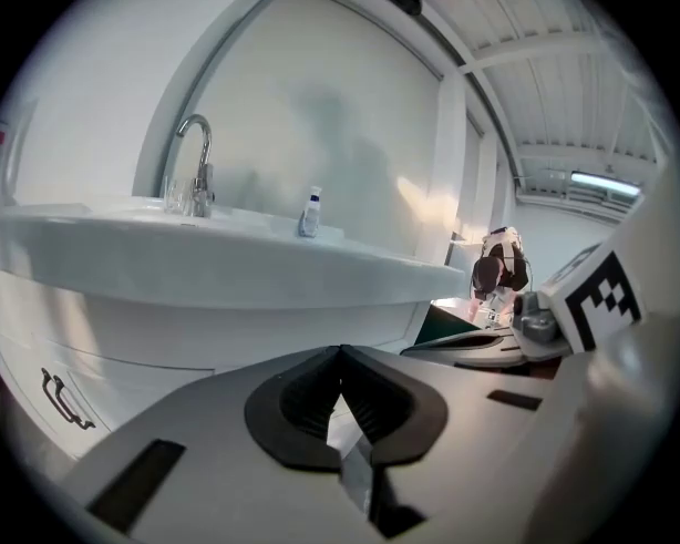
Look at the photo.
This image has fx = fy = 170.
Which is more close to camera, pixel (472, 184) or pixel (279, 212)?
Pixel (279, 212).
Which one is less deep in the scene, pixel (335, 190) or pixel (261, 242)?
Pixel (261, 242).
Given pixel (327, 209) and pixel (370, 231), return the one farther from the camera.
Pixel (370, 231).
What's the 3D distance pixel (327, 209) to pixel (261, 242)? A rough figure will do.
749 mm.
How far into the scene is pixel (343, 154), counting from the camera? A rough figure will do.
738 mm.
